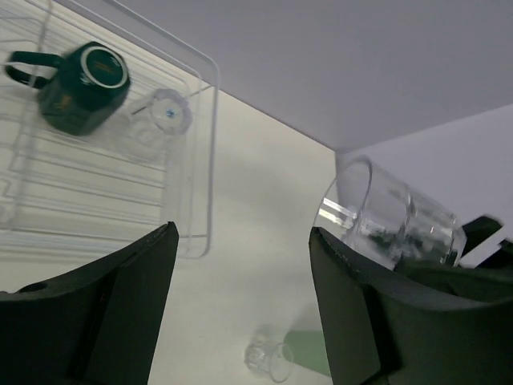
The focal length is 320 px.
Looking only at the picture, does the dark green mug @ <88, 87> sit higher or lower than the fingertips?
In the picture, the dark green mug @ <88, 87> appears higher than the fingertips.
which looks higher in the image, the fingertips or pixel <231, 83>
In the image, pixel <231, 83> appears higher than the fingertips.
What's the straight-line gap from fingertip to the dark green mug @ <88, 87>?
Something like 11.0 in.
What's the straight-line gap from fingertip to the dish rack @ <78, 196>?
Something like 14.2 in.
